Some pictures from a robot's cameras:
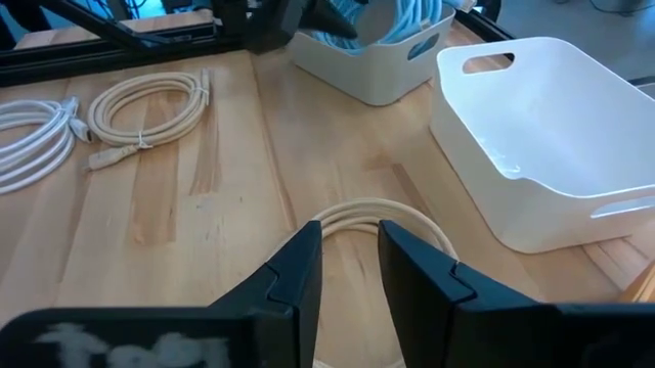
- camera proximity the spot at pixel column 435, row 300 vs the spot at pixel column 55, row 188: the spot at pixel column 435, row 300
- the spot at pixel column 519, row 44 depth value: 33.1cm
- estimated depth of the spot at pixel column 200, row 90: 40.8cm
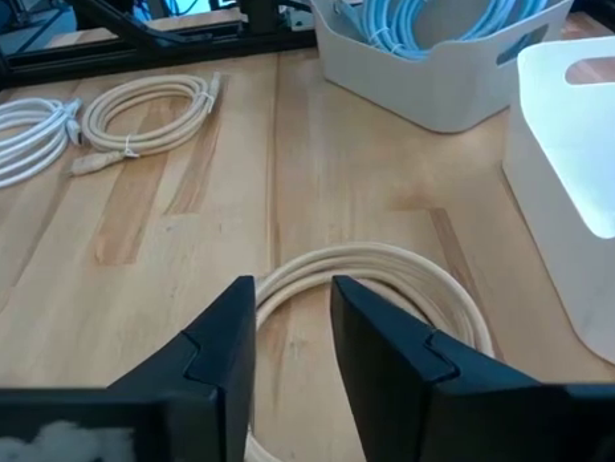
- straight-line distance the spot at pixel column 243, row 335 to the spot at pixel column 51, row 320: 24.7cm
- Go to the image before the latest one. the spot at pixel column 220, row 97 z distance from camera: 42.3cm
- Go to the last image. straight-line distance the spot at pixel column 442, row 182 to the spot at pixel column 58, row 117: 37.3cm
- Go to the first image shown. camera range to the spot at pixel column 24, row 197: 31.9cm
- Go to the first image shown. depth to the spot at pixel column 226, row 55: 49.8cm
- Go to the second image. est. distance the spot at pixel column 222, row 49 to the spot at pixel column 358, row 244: 36.9cm
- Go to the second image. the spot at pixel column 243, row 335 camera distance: 7.4cm
